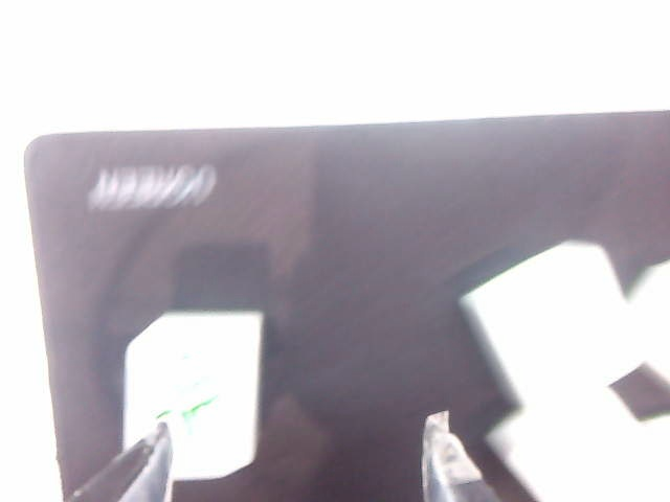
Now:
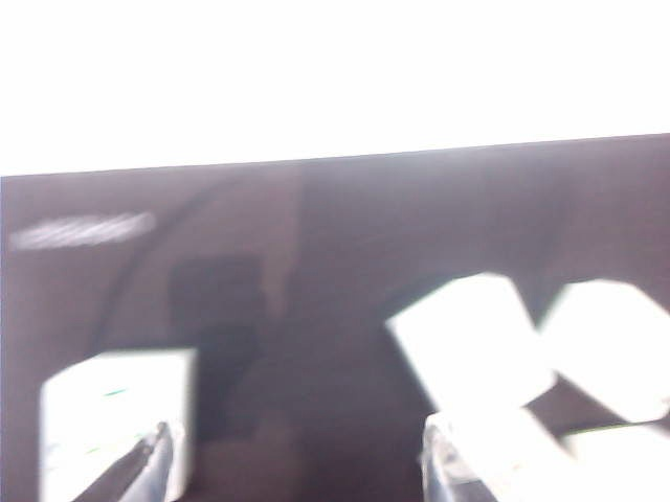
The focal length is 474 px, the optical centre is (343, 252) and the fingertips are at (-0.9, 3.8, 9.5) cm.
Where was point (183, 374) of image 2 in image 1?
[259, 339]
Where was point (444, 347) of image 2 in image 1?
[530, 324]
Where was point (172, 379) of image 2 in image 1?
[247, 343]
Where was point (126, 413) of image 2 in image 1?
[204, 376]
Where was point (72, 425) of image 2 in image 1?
[156, 385]
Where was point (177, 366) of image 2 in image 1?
[252, 329]
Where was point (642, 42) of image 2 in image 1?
out of view
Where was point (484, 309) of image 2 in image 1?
[578, 282]
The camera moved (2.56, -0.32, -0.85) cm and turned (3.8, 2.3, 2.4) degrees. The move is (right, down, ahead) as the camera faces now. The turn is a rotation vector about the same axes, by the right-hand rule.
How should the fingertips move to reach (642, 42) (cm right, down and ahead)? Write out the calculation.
In image 1: out of view, so can't triangulate
Depth ≈ 19.1 cm
Right of the camera = (x − centre x) × depth ÷ focal length = (642 − 343) × 19.1 ÷ 474 = 12.0 cm
Down from the camera = (y − centre y) × depth ÷ focal length = (42 − 252) × 19.1 ÷ 474 = -8.5 cm
From the fingertips = (right, down, depth) − fingertips = (12.0, -8.5, 19.1) − (-0.9, 3.8, 9.5) = (12.9, -12.3, 9.6) cm
Between the fingers? no
